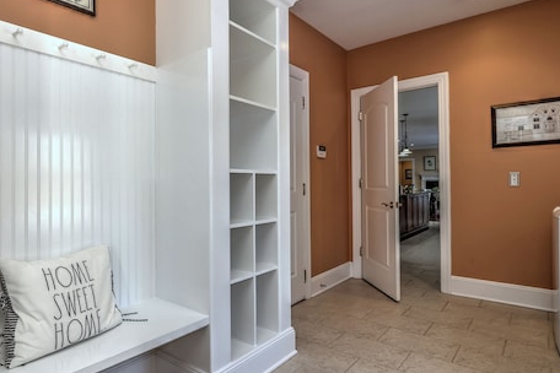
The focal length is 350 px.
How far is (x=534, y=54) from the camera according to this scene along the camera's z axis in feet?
10.2

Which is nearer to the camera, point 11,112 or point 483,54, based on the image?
point 11,112

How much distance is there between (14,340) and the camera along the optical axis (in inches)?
44.2

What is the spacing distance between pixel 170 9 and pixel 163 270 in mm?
1413

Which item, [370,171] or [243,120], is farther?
[370,171]

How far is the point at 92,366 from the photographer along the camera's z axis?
3.79 ft

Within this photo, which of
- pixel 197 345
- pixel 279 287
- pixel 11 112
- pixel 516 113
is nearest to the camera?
pixel 11 112

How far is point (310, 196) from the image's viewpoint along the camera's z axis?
3.28 meters

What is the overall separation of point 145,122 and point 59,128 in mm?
447

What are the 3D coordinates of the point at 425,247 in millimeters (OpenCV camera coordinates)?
(2378, 1009, 6148)

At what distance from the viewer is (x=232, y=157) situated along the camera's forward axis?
7.36 ft

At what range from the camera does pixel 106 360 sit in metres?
1.20

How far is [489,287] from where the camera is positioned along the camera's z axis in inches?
131

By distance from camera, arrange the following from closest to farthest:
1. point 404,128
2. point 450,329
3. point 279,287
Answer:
1. point 279,287
2. point 450,329
3. point 404,128

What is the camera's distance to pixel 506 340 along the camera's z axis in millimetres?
2524

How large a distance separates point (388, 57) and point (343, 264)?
7.37 ft

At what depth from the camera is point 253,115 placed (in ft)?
7.09

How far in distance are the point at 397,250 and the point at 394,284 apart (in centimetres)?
30

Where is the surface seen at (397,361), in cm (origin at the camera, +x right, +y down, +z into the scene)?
(67, 103, 217)

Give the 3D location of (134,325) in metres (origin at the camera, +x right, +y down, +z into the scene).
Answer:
(-0.65, 0.62, 1.48)

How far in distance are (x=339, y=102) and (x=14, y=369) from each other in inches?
138

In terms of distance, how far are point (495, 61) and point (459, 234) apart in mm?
1574

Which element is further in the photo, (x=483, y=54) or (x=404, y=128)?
(x=404, y=128)
